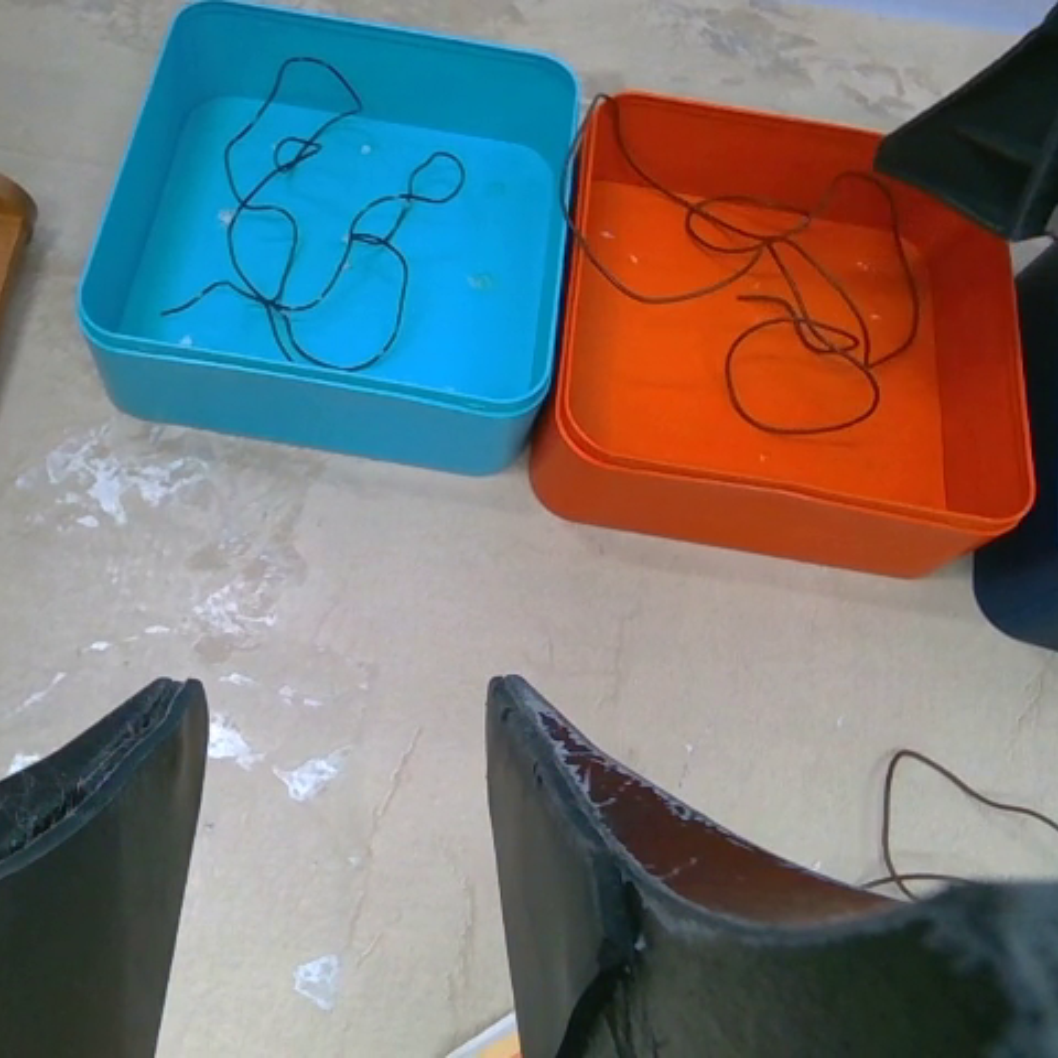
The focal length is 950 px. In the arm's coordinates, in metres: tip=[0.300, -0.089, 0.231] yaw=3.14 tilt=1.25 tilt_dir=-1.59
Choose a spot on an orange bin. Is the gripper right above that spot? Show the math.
Orange bin: pixel (673, 479)
Where the gripper would land: (330, 846)
Gap right in the picture ≈ 0.123 m
Gap up in the picture ≈ 0.126 m
Picture right, in the arm's axes = (cos(yaw), sin(yaw)) = (cos(3.14), sin(3.14)) = (-1.000, 0.002)
Picture up, in the arm's axes = (-sin(yaw), cos(yaw)) = (-0.002, -1.000)
Move = gap right * picture right + gap up * picture up = 0.123 * (-1.000, 0.002) + 0.126 * (-0.002, -1.000) = (-0.123, -0.126) m
New position = tip + move = (0.300, -0.089) + (-0.123, -0.126) = (0.177, -0.215) m
Distance to move = sqrt((-0.123)^2 + (-0.126)^2) = 0.176 m
Lined up (within 0.02 m)? 0.176 >= 0.02, so no
